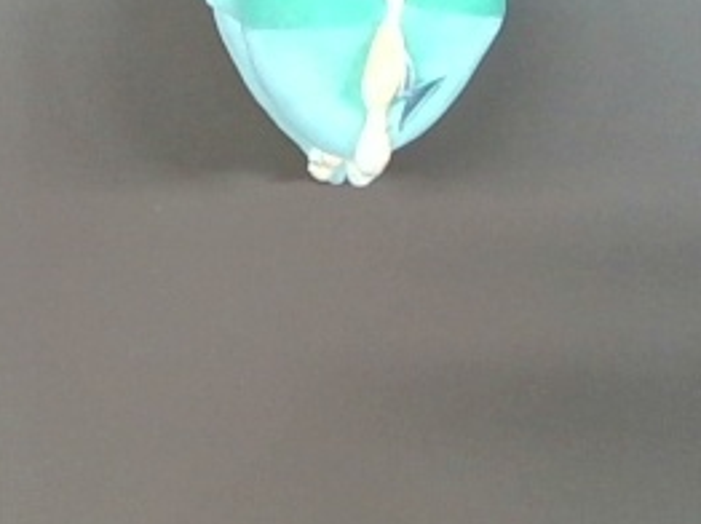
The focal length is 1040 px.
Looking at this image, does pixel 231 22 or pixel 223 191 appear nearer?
pixel 231 22

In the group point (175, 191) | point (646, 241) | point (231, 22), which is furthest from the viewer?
point (646, 241)

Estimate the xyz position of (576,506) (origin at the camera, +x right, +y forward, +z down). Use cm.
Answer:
(12.9, 63.1, 14.2)

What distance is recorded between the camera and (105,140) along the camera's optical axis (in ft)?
1.797

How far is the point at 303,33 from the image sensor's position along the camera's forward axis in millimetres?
382

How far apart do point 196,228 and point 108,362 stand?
93 millimetres

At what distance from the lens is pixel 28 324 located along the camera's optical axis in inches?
22.35

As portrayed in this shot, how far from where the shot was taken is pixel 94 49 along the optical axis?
535mm

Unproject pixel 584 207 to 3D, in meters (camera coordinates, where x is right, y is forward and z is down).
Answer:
(0.125, 0.587, -0.030)

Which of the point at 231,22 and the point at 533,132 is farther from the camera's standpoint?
the point at 533,132

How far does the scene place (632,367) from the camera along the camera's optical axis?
61.3 cm

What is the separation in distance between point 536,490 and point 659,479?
7.1 cm

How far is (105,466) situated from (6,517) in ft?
0.225

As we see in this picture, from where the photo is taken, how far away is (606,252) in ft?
1.950

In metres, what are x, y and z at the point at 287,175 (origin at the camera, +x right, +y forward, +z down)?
(-0.035, 0.564, -0.047)

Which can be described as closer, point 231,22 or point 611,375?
point 231,22

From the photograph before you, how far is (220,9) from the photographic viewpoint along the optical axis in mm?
457

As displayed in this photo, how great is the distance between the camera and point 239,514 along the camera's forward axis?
61.1 cm

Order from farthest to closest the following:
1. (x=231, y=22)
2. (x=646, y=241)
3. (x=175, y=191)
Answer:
1. (x=646, y=241)
2. (x=175, y=191)
3. (x=231, y=22)

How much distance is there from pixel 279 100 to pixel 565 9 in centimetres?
20.8

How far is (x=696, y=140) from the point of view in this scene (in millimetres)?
585

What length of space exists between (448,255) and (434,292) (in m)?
0.022

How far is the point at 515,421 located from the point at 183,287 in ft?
0.671
